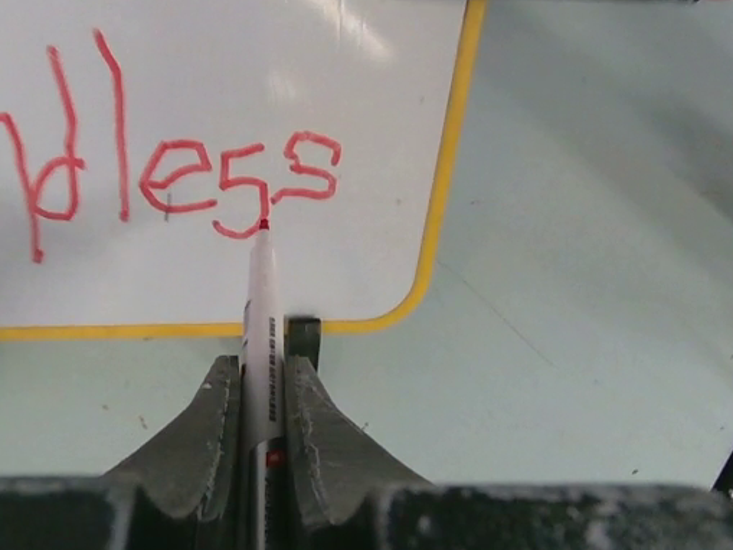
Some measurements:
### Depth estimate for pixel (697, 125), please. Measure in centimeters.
The camera is separated from pixel (697, 125) by 39.0 centimetres.

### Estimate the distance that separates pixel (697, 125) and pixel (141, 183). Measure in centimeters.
Between pixel (697, 125) and pixel (141, 183), the distance is 32.6 centimetres.

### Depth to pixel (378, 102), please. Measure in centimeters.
The distance between the lens and pixel (378, 102) is 21.9 centimetres.

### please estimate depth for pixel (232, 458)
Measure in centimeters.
In camera coordinates, pixel (232, 458) has a depth of 8.6 centimetres.

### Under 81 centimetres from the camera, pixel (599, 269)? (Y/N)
Y

